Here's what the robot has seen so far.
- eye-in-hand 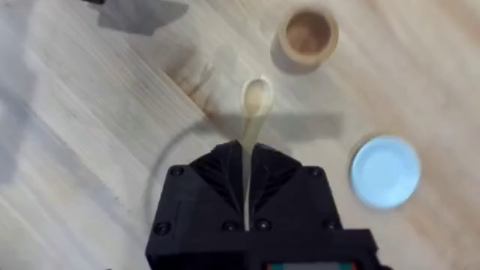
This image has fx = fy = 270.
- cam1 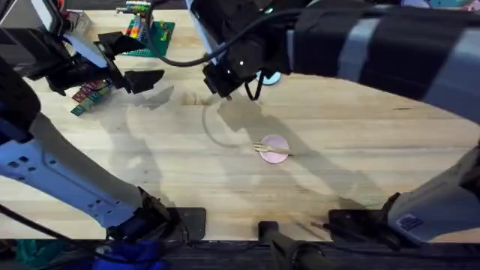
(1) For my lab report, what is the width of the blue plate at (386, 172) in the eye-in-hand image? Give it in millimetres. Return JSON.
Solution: {"result_mm": 84}
